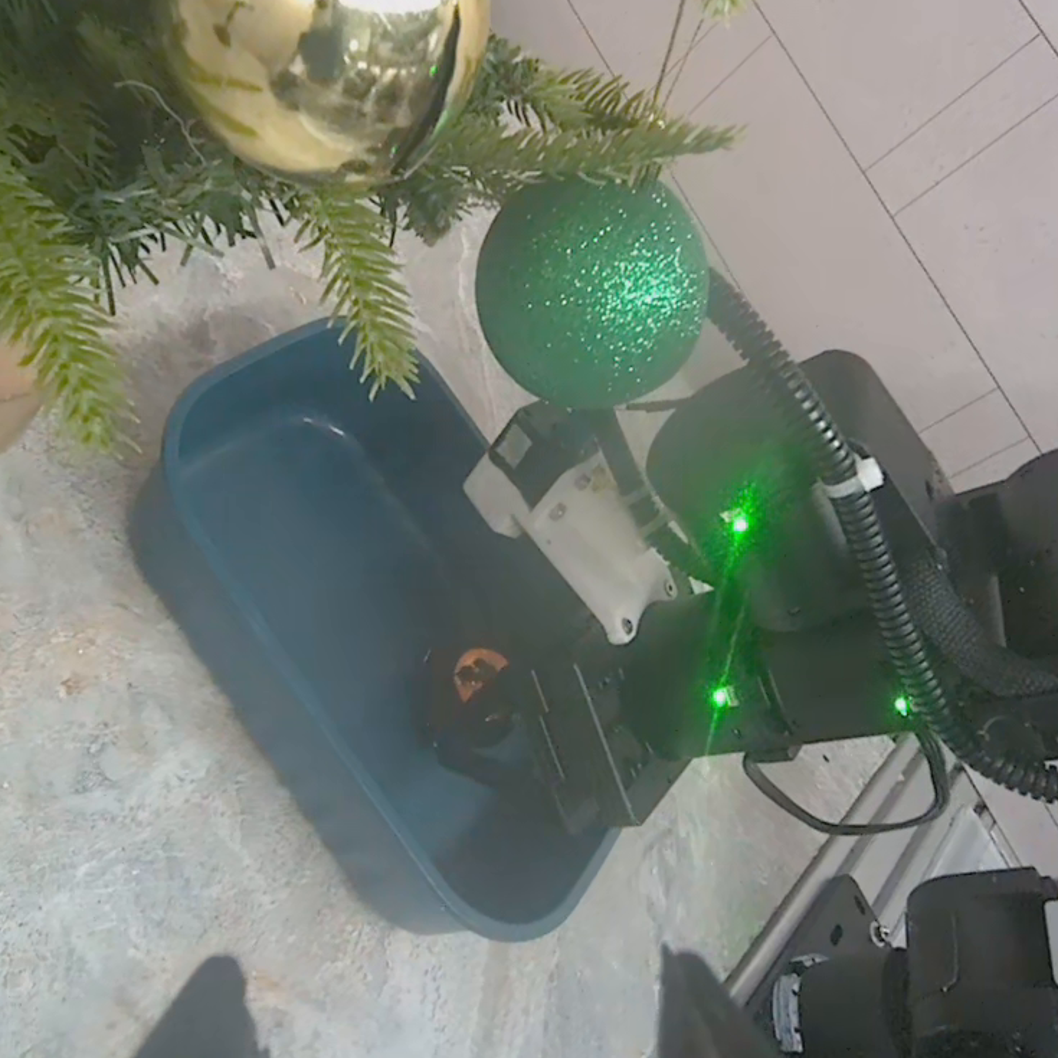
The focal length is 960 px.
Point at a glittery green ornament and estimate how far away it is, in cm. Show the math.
Location: (589, 258)
Edge pixels: (477, 294), (707, 294)
Size in pixels = 707 - 477 = 230 px
Real size ≈ 5.4 cm
Depth = focal length * real size / size in pixels = 960 * 5.4 / 230 = 22.5 cm
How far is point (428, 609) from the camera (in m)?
0.48
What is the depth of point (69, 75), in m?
0.22
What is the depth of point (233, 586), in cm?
35.4
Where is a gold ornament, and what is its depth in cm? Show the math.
Location: (320, 17)
Edge pixels: (158, 2), (489, 26)
Size in pixels = sqrt((489 - 158)^2 + (26 - 2)^2) = 332 px
Real size ≈ 5.3 cm
Depth = focal length * real size / size in pixels = 960 * 5.3 / 332 = 15.3 cm
